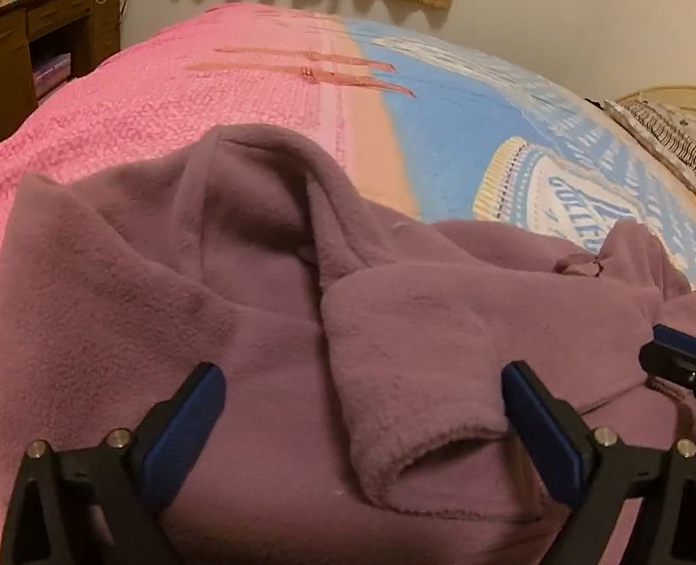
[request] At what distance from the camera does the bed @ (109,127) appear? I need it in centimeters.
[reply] Around 19.6 cm.
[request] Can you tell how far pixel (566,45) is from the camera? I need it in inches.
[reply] Around 53.1 in.
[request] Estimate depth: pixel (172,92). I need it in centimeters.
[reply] Around 25.2 cm.
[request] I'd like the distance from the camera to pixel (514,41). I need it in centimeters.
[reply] Around 139.4 cm.
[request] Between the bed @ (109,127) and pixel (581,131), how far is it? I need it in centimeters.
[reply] Around 78.1 cm.
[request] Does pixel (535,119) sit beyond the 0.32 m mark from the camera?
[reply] Yes.
